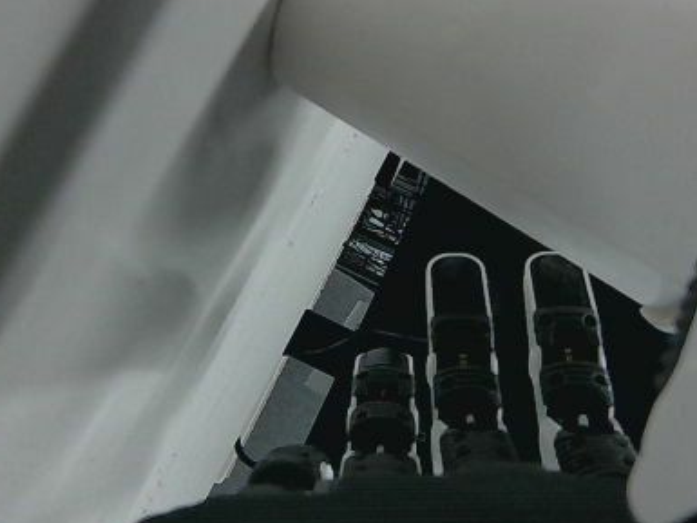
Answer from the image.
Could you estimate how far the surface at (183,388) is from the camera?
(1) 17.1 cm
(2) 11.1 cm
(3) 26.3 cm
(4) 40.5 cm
3
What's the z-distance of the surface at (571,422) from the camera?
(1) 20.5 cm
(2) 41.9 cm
1
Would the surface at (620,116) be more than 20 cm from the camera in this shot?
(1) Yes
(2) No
2
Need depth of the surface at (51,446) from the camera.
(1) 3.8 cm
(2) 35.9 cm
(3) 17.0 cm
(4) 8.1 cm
3
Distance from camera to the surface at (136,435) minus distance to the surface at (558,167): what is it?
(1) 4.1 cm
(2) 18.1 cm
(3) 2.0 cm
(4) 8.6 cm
4
